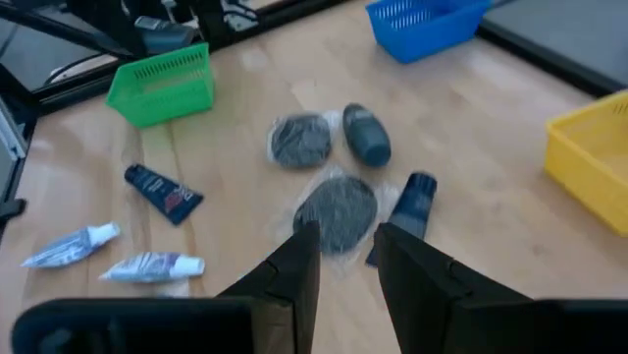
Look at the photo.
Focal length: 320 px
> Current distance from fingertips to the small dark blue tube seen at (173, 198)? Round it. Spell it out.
thirty-two centimetres
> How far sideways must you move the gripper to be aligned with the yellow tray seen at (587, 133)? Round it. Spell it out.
right by twenty-six centimetres
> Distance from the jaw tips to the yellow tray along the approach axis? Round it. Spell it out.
twenty-one centimetres
